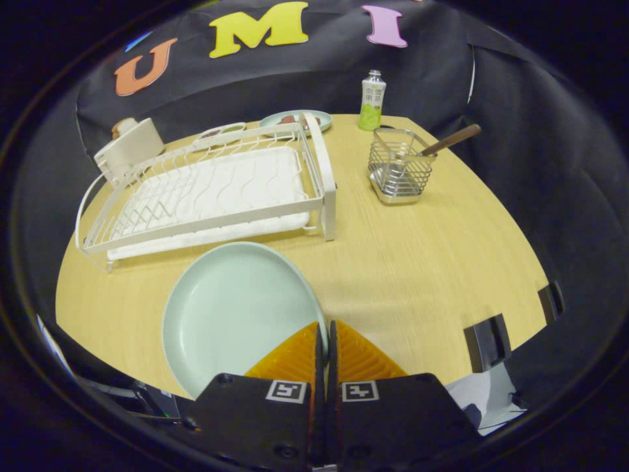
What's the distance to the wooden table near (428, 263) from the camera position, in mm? approximately 239 mm
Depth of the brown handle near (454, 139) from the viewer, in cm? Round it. approximately 19 cm
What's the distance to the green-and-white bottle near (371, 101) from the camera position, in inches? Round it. approximately 16 in
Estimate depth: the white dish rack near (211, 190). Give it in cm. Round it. approximately 35 cm
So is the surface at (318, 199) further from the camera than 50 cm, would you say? no
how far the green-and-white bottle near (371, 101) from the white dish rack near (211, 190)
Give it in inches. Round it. approximately 18 in
